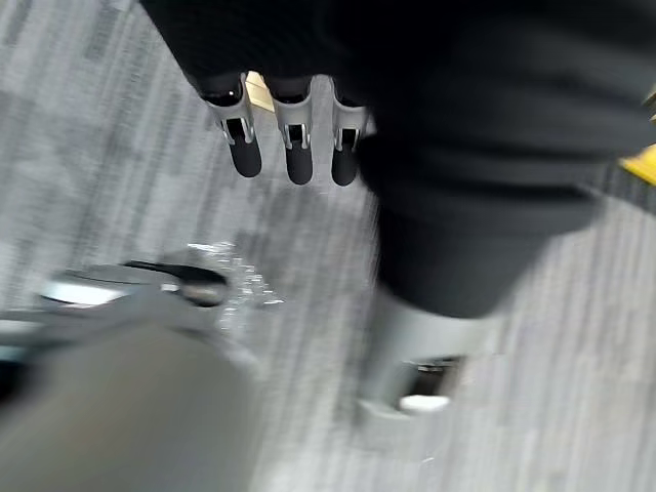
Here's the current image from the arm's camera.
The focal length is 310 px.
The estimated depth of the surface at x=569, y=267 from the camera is 0.84m.
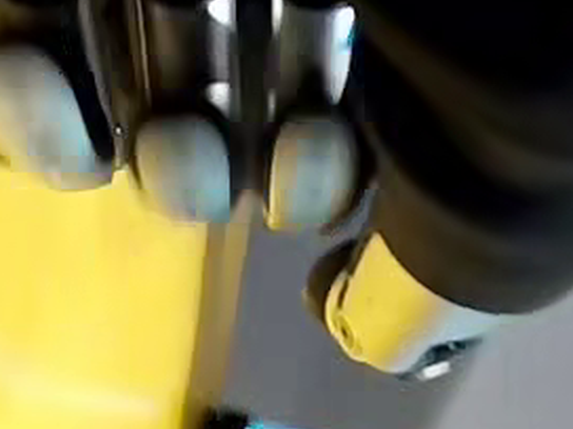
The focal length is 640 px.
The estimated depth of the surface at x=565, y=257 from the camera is 0.07m.
